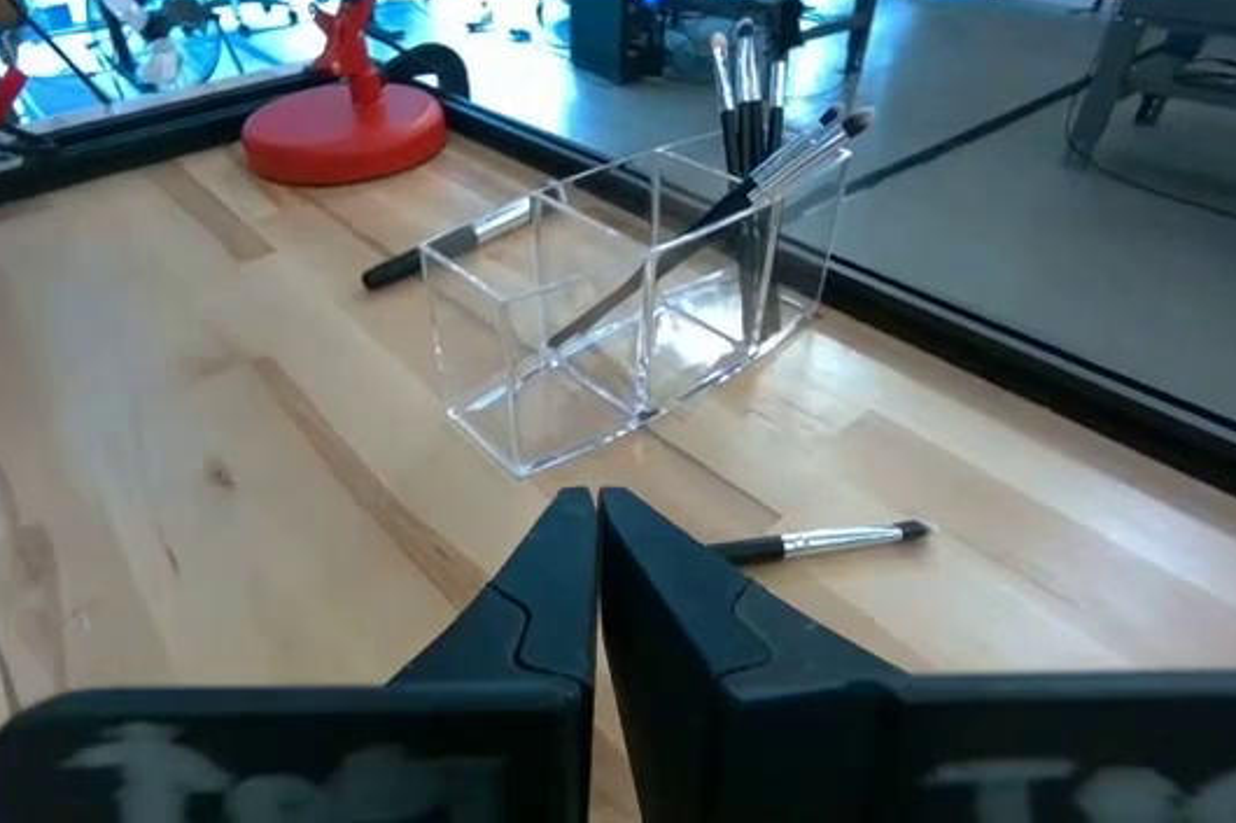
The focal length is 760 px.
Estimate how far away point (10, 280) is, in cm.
43.2
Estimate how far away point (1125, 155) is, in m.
2.52
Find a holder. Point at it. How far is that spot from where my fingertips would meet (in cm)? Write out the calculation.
Where the fingertips would meet: pixel (607, 526), depth ≈ 10.9 cm
Holder: pixel (551, 392), depth ≈ 32.9 cm
Forward = object depth - fingertip depth = 32.9 - 10.9 = 22.0 cm
Right of the fingertips ≈ -0.3 cm
Down from the fingertips ≈ -2.0 cm
Straight-line distance = √(forward² + right² + down²) = √(22.0² + (-0.3)² + (-2.0)²) = 22.1 cm
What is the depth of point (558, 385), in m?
0.33
